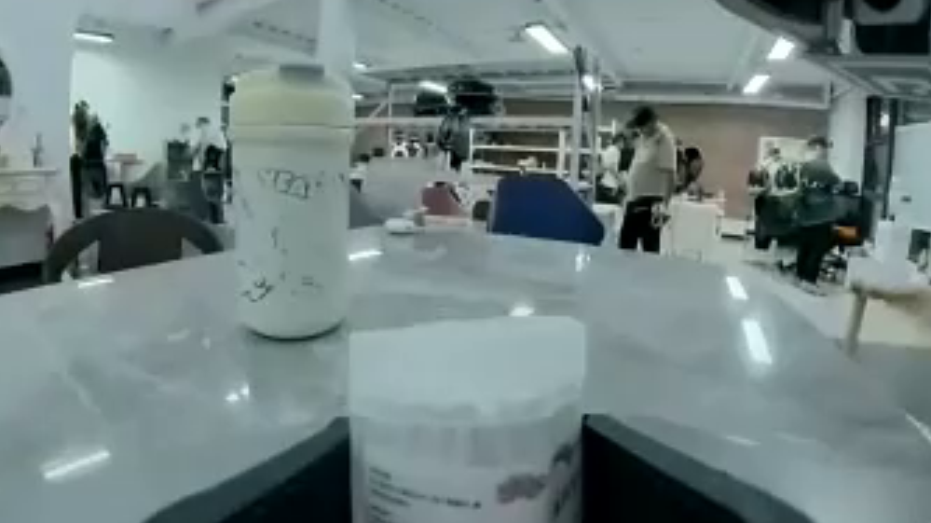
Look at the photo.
Q1. What gripper opening do I need for the container seen at x=286, y=116?
A1. 7.9 cm

